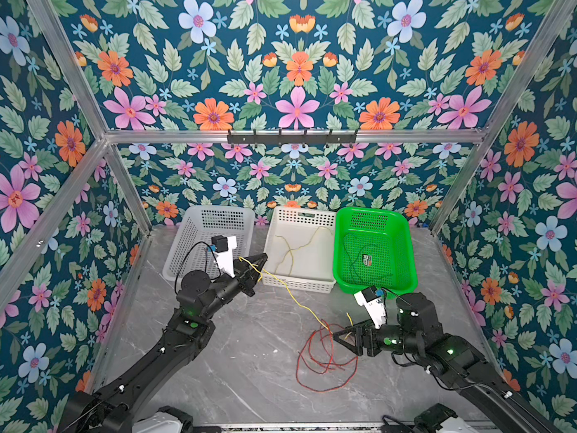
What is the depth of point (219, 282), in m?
0.663
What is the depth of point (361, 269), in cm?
109.1
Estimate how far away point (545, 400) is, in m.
0.768
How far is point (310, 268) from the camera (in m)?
1.120
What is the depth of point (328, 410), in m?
0.806
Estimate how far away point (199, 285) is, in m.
0.581
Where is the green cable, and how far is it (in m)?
(351, 265), 1.094 m
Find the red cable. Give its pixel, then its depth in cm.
(306, 344), 91.4 cm
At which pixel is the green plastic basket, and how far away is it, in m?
(375, 247), 1.153 m
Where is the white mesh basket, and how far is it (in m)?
(193, 238), 1.148 m
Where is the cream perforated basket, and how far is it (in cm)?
(300, 247), 115.3 cm
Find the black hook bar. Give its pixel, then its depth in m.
(254, 138), 0.931 m
